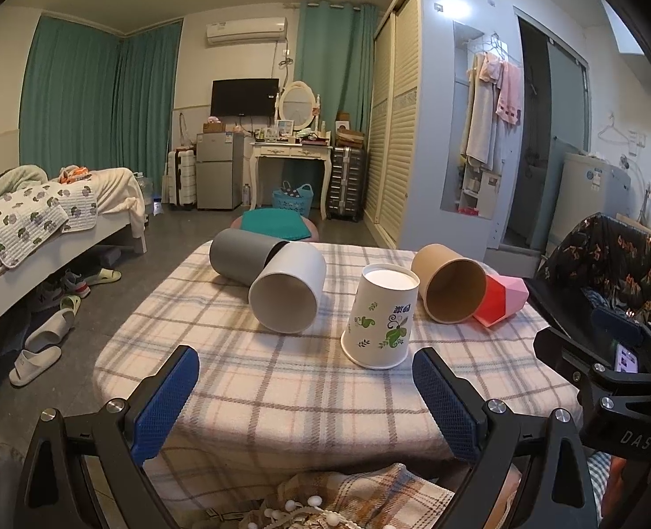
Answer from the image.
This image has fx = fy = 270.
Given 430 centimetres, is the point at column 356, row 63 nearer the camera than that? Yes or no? Yes
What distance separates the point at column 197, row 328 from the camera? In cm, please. About 26.1 centimetres
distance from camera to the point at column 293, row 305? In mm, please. About 261 millimetres
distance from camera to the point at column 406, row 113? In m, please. About 1.492 metres
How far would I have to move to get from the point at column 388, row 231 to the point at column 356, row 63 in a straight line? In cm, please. About 194.5 centimetres
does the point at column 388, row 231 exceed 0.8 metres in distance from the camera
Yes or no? Yes
